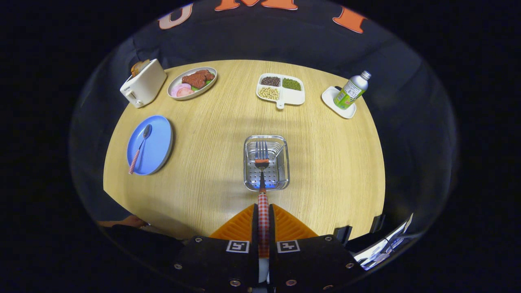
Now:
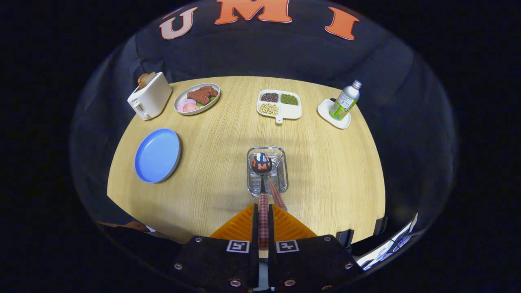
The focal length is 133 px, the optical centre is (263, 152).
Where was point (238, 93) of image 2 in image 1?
[236, 76]
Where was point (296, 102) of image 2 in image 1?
[299, 88]
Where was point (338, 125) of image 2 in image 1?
[343, 114]
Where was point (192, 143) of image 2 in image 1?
[186, 130]
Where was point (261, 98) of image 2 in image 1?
[261, 82]
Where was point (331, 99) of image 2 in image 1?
[336, 87]
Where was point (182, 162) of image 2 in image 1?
[175, 151]
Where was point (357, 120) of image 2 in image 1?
[362, 111]
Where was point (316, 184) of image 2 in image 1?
[318, 177]
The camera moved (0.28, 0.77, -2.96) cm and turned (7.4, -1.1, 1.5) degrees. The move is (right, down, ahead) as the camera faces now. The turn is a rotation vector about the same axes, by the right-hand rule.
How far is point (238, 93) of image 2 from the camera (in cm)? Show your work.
Same point in image 1: (236, 76)
Lens distortion: too large to triangulate
Estimated depth ≈ 49.3 cm
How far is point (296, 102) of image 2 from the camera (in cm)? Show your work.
Same point in image 1: (299, 88)
Lens distortion: too large to triangulate
Estimated depth ≈ 45.2 cm
